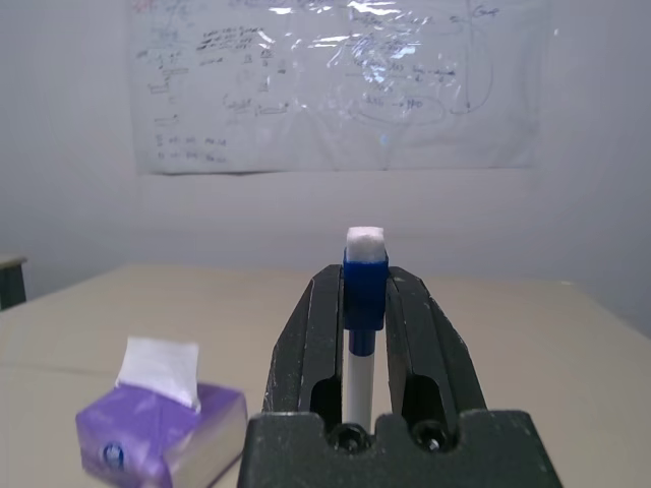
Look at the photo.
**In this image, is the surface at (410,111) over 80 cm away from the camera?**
Yep.

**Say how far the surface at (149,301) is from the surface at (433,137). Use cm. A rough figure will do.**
Roughly 100 cm in a straight line.

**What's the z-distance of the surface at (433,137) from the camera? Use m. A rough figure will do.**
1.33 m.

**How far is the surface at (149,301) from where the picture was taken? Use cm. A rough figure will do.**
That's 86 cm.

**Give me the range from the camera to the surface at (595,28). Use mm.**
1210 mm or so.

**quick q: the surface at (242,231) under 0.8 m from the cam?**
Nope.

